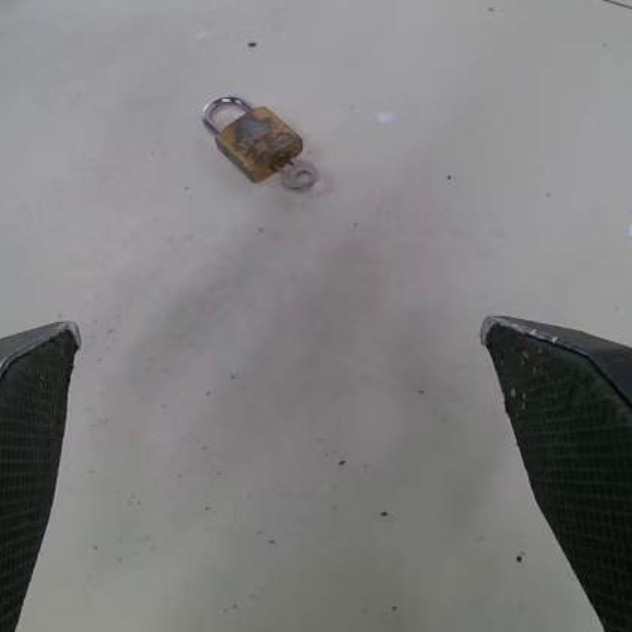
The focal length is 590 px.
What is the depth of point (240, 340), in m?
0.17
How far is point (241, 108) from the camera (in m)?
0.21
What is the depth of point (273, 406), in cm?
15.8
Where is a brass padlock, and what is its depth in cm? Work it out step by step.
Pixel: (259, 143)
Endpoints: (237, 167), (283, 121)
Span in pixels = sqrt((283 - 237)^2 + (167 - 121)^2) = 65 px
True span ≈ 2.2 cm
Distance = focal length * true span / span in pixels = 590 * 2.2 / 65 = 20.0 cm
